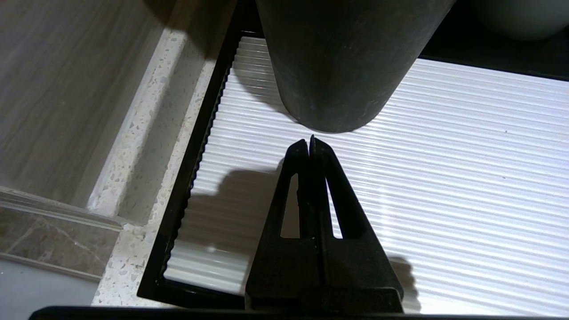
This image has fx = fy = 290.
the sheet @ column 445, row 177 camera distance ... 15 cm.
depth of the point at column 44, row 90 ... 13 cm.
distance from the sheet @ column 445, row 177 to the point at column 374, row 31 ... 10 cm.
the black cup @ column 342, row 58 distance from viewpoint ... 9 cm.
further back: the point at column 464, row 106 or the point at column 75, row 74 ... The point at column 464, row 106.
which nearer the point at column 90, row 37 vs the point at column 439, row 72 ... The point at column 90, row 37.
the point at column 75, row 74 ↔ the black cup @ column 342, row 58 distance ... 13 cm.
